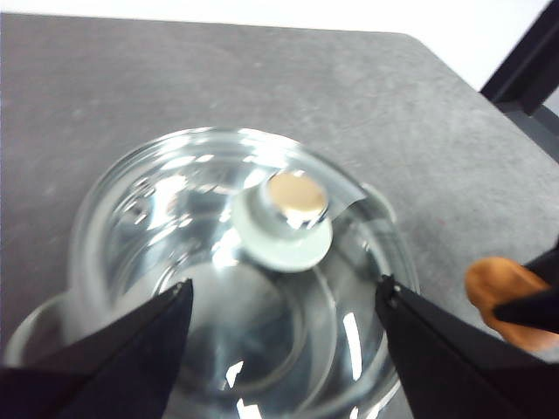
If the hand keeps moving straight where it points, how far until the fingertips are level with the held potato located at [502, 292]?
Around 105 mm.
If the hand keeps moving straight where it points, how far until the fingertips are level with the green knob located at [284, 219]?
Around 99 mm.
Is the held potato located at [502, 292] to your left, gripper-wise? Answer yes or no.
No.
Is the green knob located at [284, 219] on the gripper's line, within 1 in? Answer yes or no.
Yes.
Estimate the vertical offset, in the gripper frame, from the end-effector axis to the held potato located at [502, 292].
Down 67 mm.
